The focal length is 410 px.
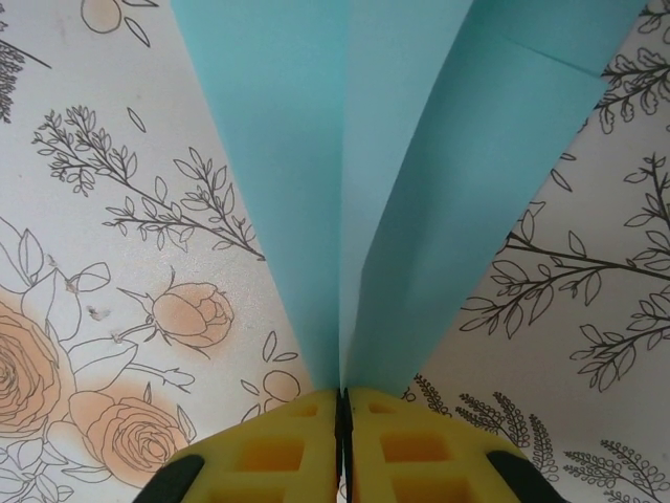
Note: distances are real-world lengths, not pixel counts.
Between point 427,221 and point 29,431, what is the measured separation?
4.52 inches

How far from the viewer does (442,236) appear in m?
0.084

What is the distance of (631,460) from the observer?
0.089 meters

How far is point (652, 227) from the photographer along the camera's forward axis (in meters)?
0.078

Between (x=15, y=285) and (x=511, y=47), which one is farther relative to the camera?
(x=15, y=285)

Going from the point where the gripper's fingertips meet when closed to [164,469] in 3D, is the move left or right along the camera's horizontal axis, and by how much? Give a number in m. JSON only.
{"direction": "left", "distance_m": 0.027}

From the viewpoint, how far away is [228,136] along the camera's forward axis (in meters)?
0.084

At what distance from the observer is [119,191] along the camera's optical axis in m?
0.089

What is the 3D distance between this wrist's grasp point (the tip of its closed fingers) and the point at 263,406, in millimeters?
19

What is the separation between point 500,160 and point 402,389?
0.174ft

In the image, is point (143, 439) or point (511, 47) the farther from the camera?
point (143, 439)

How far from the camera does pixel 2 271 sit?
9.7 cm

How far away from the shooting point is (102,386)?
3.96 inches

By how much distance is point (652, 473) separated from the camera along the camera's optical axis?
8.9 cm

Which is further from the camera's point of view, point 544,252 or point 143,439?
point 143,439

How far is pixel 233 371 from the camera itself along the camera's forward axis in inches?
3.76

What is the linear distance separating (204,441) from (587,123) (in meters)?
0.089

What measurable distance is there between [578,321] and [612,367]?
13 mm

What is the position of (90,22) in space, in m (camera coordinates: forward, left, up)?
(0.082, 0.050, 0.046)

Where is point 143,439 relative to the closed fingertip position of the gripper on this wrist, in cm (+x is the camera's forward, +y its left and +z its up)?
(0.9, 5.0, -1.2)

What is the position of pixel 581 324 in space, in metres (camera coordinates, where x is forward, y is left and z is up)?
(0.084, -0.050, -0.015)

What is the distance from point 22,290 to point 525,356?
117 mm

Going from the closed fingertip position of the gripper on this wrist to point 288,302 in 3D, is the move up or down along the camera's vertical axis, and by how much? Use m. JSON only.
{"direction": "up", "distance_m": 0.024}

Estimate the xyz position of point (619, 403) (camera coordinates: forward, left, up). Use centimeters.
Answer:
(8.7, -6.0, -3.3)

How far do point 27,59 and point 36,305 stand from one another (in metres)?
0.056
